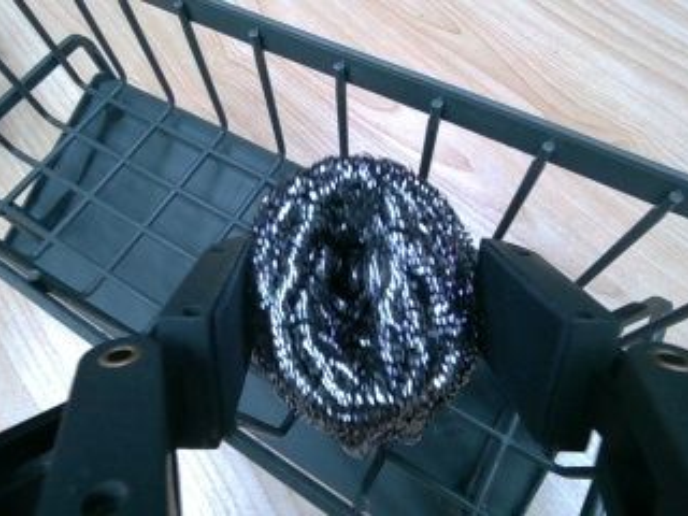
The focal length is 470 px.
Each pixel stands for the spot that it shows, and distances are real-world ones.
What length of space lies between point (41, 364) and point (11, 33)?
222mm

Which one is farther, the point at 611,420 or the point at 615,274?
the point at 615,274

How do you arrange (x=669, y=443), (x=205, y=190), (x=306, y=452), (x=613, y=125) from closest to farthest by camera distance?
(x=669, y=443), (x=306, y=452), (x=205, y=190), (x=613, y=125)

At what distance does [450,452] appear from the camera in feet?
0.491

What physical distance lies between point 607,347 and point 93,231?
180 mm

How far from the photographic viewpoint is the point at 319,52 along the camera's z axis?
0.121 metres

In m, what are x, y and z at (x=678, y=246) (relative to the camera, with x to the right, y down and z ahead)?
(0.141, -0.005, 0.201)

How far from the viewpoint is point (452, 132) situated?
0.761ft

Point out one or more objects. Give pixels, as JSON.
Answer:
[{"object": "steel wool scourer", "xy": [362, 299]}, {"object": "dark grey wire basket", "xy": [132, 183]}]

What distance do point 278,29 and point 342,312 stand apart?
0.262 ft

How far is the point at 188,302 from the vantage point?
0.073 m

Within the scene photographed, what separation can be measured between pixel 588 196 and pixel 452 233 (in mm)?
148

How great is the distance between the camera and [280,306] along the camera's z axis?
0.287 ft

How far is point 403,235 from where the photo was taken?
3.62 inches

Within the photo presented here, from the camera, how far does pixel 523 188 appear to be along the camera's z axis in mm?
119

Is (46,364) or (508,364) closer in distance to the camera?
(508,364)

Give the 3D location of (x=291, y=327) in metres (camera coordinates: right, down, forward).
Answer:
(-0.010, 0.013, 0.086)

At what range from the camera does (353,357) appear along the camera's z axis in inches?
3.28
